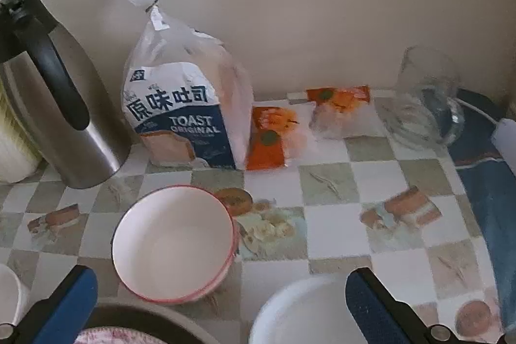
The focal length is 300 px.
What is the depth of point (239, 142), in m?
0.339
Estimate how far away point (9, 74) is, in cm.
27.2
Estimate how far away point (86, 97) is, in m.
0.330
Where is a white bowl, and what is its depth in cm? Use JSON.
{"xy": [177, 240], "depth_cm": 30.7}
